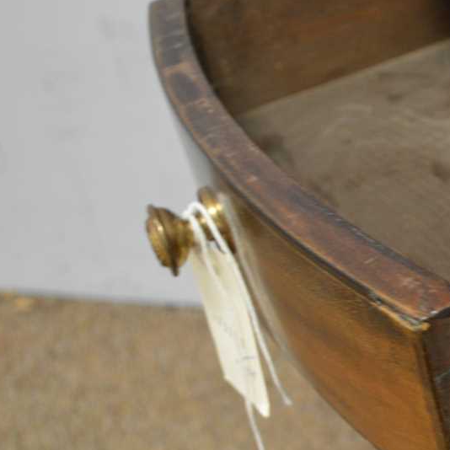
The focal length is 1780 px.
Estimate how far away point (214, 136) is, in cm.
87.7
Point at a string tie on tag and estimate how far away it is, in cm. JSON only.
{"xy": [222, 324], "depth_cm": 94.6}
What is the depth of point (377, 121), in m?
1.048
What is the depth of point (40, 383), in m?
1.723
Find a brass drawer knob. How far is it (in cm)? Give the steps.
Position in the image: (179, 232)
Edges: (151, 245), (224, 212)
Apparent size = √((224 - 151)² + (245 - 212)²) = 80 px
Real size ≈ 4.0 cm
Depth = focal length × real size / apparent size = 1780 × 4.0 / 80 = 89.0 cm
